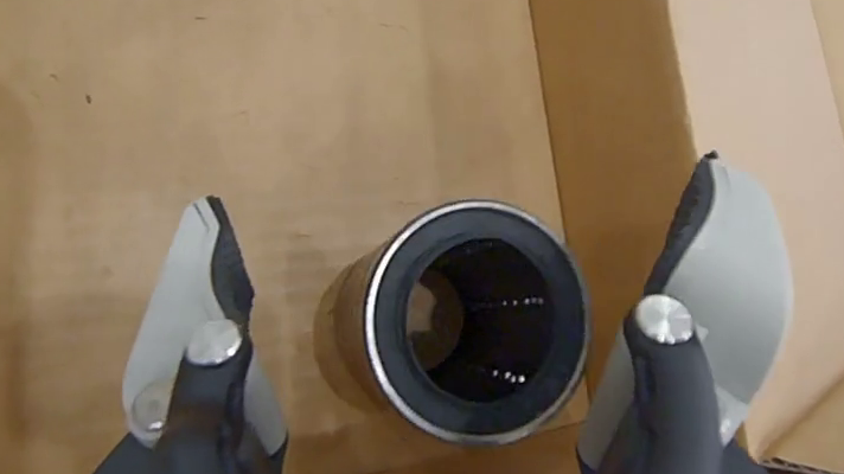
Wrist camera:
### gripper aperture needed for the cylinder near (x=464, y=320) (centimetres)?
5.2 centimetres

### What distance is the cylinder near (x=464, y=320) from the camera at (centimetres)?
18.8 centimetres

